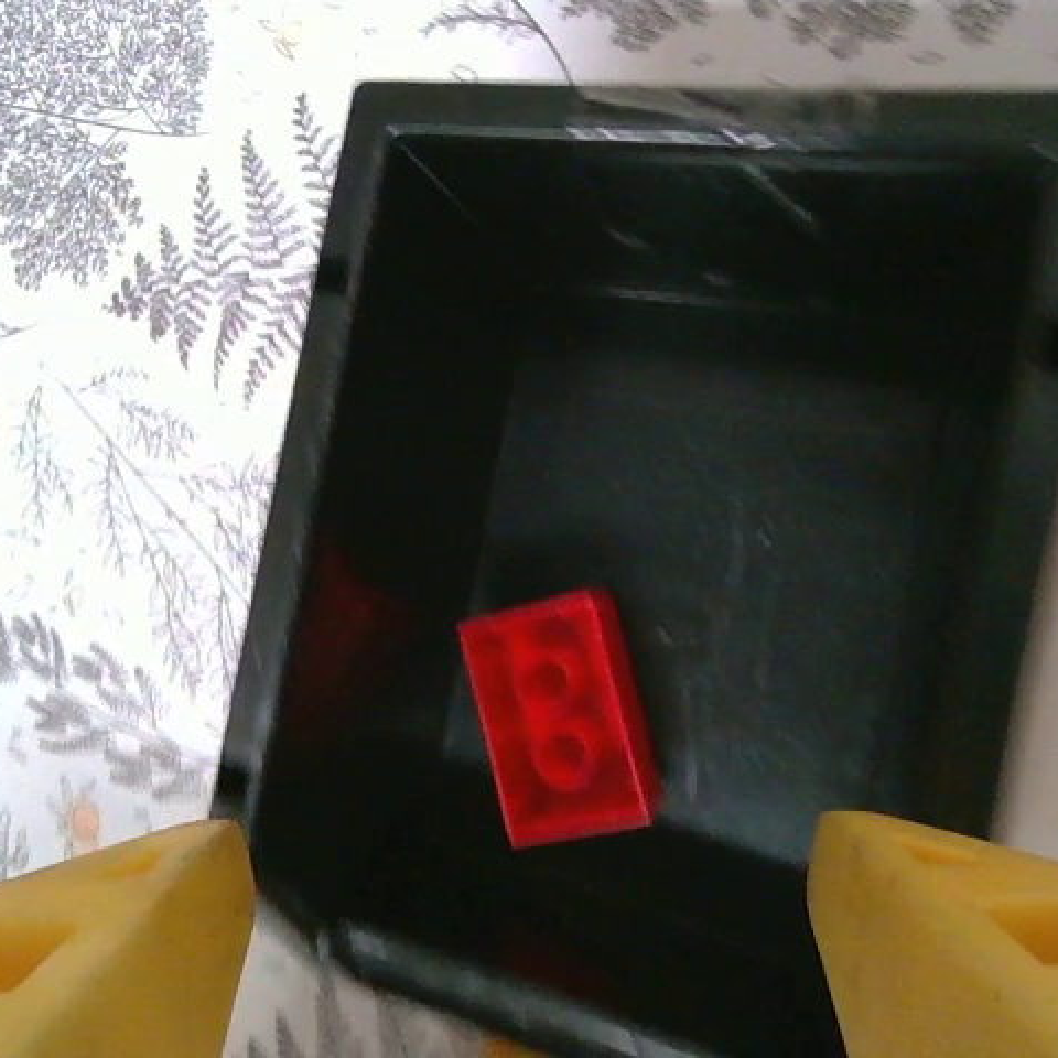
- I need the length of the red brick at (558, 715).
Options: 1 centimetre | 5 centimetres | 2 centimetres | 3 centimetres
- 5 centimetres
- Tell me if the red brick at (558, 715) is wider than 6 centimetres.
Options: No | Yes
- No
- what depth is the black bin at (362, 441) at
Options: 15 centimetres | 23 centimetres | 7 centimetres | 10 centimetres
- 15 centimetres
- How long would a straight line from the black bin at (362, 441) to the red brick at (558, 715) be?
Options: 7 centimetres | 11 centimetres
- 7 centimetres
